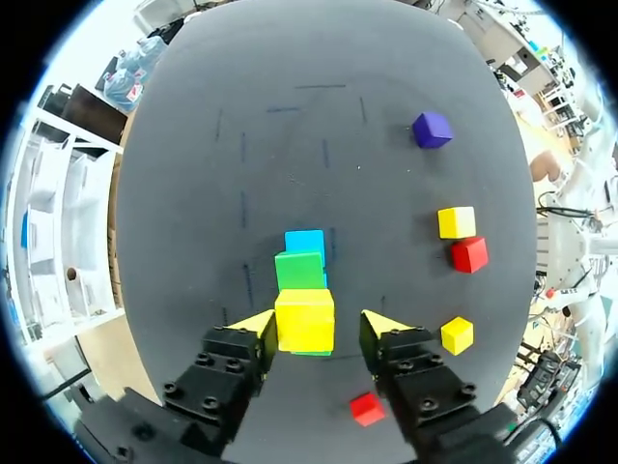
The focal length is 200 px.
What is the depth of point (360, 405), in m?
0.18
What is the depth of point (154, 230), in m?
0.18
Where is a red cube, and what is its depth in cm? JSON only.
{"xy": [470, 256], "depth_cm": 16.3}
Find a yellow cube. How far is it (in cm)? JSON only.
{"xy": [458, 333], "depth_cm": 16.7}
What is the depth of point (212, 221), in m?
0.19
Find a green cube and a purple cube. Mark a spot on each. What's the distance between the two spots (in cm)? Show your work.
Green cube: at (299, 270), depth ≈ 13.0 cm
Purple cube: at (432, 130), depth ≈ 16.2 cm
Offset across the image ≈ 18.0 cm
Depth offset = 16.2 - 13.0 = 3.2 cm
Distance = √(offset across the image² + depth offset²) = √(18.0² + 3.2²) = 18.3 cm
